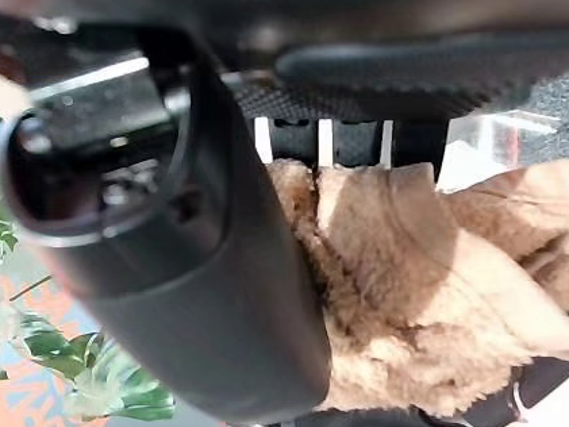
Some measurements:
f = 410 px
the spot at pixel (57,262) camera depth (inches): 3
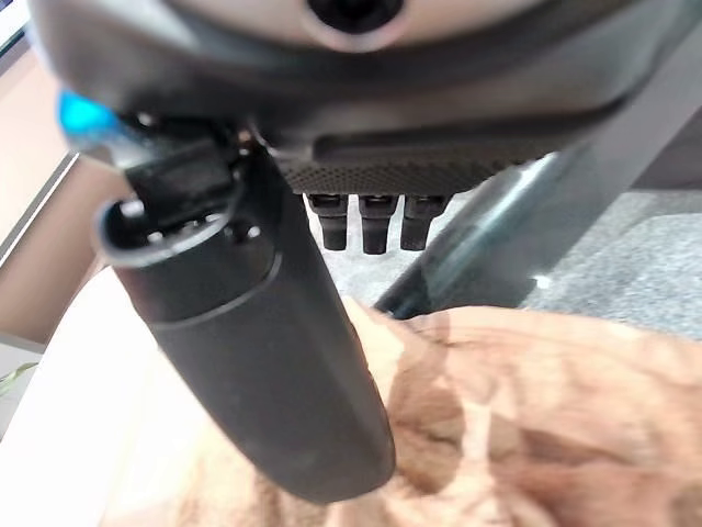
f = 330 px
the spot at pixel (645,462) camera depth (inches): 4
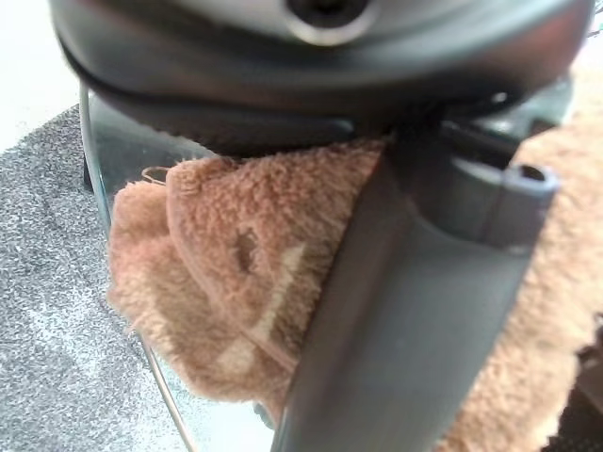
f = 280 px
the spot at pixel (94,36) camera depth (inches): 2
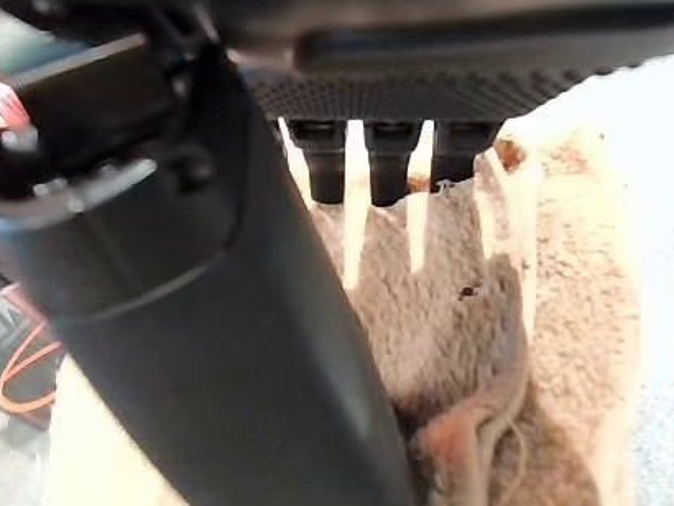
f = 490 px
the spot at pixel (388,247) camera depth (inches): 5
